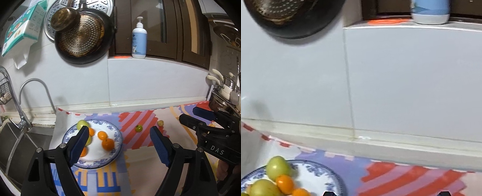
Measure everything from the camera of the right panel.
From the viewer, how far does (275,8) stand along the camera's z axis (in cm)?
34.5

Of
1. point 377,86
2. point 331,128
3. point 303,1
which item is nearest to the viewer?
point 303,1

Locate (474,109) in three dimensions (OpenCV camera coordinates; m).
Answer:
(0.178, 0.015, 0.335)

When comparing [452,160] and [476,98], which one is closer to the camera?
[476,98]

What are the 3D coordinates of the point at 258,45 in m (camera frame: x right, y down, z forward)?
(-0.212, -0.114, 0.437)

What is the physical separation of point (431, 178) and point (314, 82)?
269 mm

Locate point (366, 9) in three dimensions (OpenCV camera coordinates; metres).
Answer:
(0.007, -0.163, 0.406)

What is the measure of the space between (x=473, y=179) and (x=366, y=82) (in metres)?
0.246

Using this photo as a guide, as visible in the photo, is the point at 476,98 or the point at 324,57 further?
the point at 324,57

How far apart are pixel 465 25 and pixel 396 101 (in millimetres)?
168

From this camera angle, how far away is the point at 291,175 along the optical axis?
0.387 meters

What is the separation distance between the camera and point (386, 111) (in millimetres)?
393

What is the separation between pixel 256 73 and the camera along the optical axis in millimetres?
469

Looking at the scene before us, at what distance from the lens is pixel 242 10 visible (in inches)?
16.54

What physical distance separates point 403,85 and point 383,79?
3.3 centimetres

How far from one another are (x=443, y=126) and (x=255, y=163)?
376mm

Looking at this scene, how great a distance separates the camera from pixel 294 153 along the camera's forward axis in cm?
45.6

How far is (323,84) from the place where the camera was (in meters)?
0.418

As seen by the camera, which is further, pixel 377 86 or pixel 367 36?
pixel 377 86

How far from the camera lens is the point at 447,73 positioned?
1.088ft

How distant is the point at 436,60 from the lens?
33.0 centimetres

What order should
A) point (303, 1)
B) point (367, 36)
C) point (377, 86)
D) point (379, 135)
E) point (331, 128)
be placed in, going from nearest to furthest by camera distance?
1. point (303, 1)
2. point (367, 36)
3. point (377, 86)
4. point (379, 135)
5. point (331, 128)

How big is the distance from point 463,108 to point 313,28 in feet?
0.899
